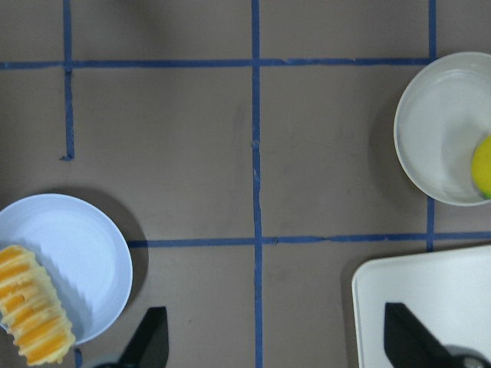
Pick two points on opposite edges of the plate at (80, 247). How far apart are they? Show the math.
Actual span: about 18.7 cm
Edge pixels: (27, 198), (119, 314)
Span in pixels = sqrt((119 - 27)^2 + (314 - 198)^2) = 148 px
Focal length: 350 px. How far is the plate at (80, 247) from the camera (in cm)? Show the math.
Depth = focal length * actual span / span in pixels = 350 * 18.7 / 148 = 44.2 cm
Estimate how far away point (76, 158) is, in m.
0.47
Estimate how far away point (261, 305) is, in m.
0.49
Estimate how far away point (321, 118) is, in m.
0.48
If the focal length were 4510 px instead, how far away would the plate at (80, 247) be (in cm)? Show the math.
Depth = focal length * actual span / span in pixels = 4510 * 18.7 / 148 = 569.8 cm
